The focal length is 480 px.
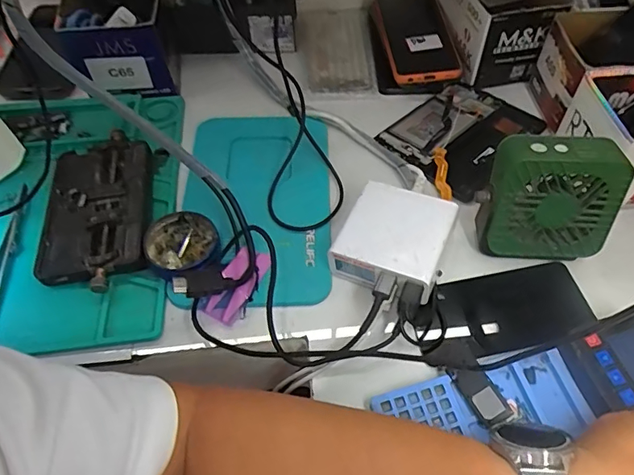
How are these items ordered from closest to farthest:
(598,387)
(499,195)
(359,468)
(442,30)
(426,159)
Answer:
(359,468), (598,387), (499,195), (426,159), (442,30)

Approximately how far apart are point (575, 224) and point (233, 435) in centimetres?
30.5

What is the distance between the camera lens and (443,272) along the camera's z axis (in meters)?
0.415

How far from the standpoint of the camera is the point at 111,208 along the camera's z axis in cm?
45.8

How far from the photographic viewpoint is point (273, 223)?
450 mm

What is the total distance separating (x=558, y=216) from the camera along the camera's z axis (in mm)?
379

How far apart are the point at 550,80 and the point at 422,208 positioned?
0.237 m

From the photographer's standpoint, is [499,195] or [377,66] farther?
[377,66]

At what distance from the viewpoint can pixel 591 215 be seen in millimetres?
375

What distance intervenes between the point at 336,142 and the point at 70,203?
267 mm

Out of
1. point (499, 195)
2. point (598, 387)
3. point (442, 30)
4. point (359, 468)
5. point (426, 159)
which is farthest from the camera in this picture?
point (442, 30)

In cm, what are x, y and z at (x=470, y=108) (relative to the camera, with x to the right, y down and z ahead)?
(17.5, -14.8, 54.1)

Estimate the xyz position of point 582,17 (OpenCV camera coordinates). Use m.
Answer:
(0.289, -0.240, 0.508)

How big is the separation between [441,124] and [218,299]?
29.8cm

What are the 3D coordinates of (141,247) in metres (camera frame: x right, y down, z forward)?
(-0.149, 0.009, 0.426)

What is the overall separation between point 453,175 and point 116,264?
1.058 feet

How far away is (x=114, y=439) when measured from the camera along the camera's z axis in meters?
0.258

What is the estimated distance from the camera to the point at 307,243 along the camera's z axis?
439 mm

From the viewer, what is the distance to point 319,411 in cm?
30.3

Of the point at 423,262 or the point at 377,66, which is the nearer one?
the point at 423,262

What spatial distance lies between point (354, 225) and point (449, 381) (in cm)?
14.5

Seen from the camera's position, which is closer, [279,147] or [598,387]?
[598,387]

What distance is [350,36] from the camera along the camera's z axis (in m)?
0.613
